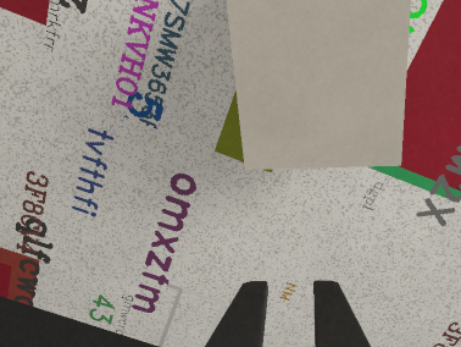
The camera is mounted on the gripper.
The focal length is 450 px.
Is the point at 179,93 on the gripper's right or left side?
Looks like left.
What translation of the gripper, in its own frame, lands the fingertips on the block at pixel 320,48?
That's 0.9 centimetres right, 4.8 centimetres up and 7.3 centimetres forward.
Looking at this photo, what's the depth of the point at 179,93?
I'd say 26.8 centimetres.
